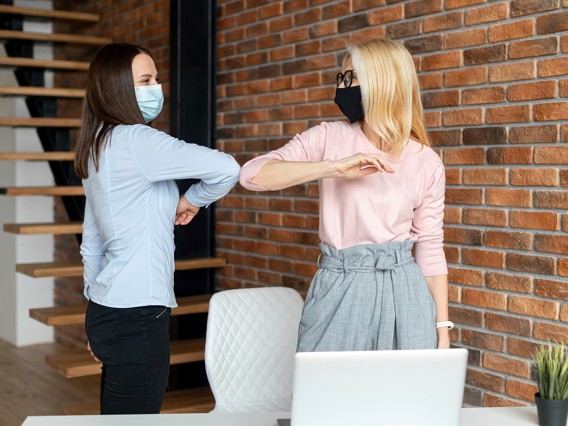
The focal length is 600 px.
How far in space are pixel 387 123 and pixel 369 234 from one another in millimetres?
309

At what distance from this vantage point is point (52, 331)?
5183 mm

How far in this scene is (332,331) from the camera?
1.65 meters

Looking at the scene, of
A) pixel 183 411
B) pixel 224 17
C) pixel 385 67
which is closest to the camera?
pixel 385 67

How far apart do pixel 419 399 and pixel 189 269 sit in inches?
97.4

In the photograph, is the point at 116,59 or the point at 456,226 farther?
the point at 456,226

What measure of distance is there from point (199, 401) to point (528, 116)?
6.97ft

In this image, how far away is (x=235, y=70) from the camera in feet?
11.3

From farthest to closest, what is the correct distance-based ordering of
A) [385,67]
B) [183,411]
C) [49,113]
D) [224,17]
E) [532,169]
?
[49,113] → [224,17] → [183,411] → [532,169] → [385,67]

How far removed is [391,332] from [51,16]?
12.0 feet

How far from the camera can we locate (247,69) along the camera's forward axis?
11.0 ft

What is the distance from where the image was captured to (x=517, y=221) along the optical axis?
2138mm

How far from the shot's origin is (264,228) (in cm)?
329

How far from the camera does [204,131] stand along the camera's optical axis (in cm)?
355

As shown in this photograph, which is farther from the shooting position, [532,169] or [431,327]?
[532,169]

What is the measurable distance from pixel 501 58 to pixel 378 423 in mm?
1533

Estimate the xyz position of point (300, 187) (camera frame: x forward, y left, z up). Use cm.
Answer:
(304, -8, 13)

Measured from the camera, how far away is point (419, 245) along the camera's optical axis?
1752 millimetres

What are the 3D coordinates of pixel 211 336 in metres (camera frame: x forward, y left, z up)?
(2.19, 0.27, -0.45)

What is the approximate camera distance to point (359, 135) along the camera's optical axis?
1724 millimetres

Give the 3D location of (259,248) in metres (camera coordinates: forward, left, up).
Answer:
(3.32, 0.14, -0.20)

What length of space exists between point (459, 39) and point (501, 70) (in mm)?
235

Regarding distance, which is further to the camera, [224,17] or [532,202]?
[224,17]
